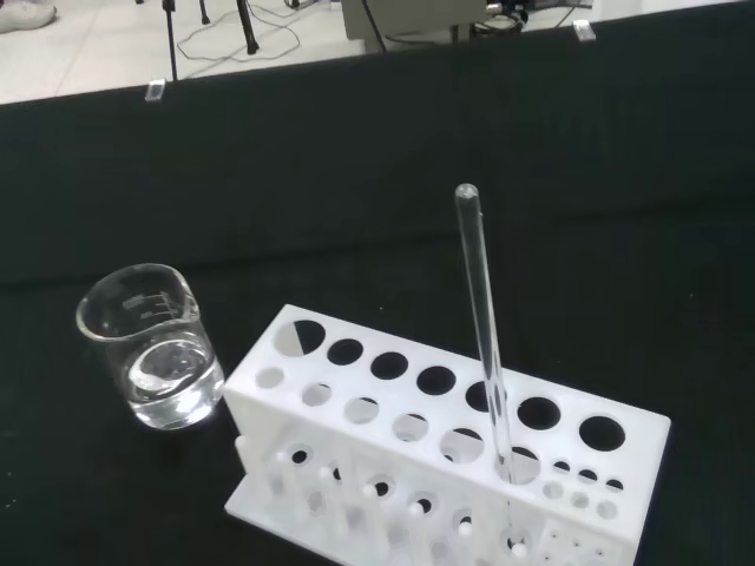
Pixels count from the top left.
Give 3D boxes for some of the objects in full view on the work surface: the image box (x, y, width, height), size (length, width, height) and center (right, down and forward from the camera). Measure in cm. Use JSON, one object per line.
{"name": "glass beaker", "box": [76, 264, 148, 166], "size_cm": [6.7, 6.6, 9.6], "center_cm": [-14.6, 4.7, 48.5]}

